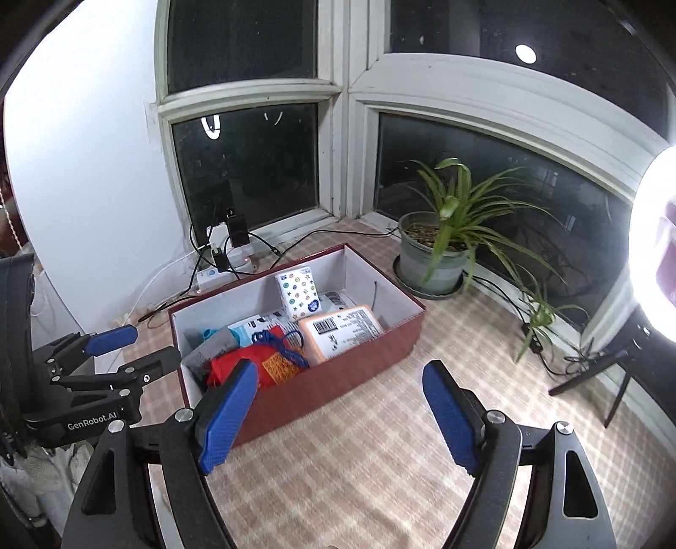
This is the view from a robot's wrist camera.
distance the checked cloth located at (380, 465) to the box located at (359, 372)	124 millimeters
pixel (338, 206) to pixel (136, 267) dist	529 millimeters
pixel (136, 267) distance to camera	388 millimeters
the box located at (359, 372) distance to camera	319 millimeters
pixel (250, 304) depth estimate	394 millimeters
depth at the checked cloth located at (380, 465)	263 millimeters
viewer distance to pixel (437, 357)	383 millimeters
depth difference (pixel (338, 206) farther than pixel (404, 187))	97 millimeters
